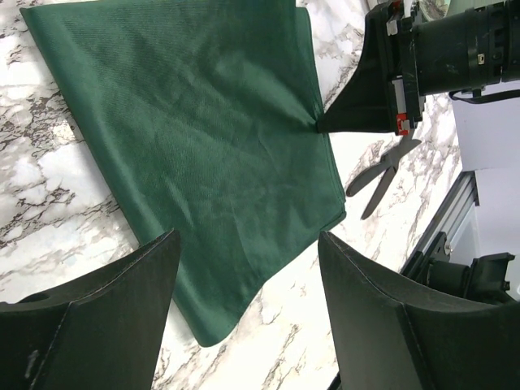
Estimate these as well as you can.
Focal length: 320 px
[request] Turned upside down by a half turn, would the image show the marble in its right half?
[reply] yes
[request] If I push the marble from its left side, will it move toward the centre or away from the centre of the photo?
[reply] toward the centre
